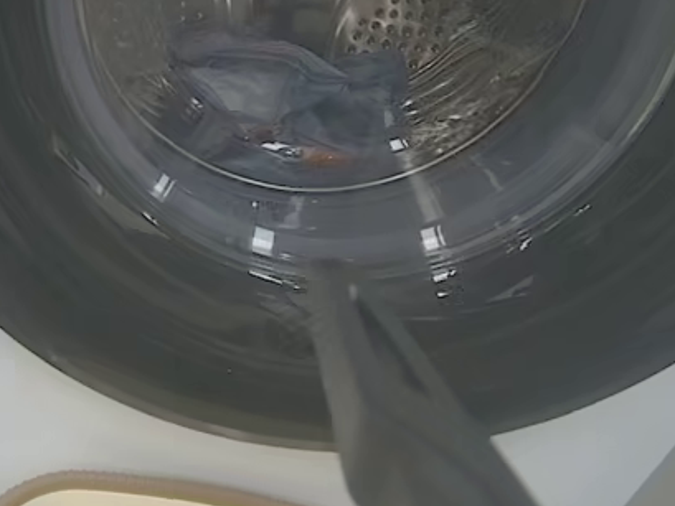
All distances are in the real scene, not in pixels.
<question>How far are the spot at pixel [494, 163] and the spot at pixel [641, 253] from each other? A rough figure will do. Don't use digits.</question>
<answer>Three inches.</answer>
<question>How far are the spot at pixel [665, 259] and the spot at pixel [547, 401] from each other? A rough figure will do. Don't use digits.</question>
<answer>Four inches.</answer>
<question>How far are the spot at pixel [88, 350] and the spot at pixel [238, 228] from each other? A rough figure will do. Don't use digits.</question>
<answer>Four inches.</answer>
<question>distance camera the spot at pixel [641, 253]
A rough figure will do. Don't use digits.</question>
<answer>Sixteen inches.</answer>
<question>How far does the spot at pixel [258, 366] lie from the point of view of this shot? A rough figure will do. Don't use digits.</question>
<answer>Seventeen inches.</answer>
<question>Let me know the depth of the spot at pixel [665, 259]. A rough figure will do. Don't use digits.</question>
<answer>Sixteen inches.</answer>
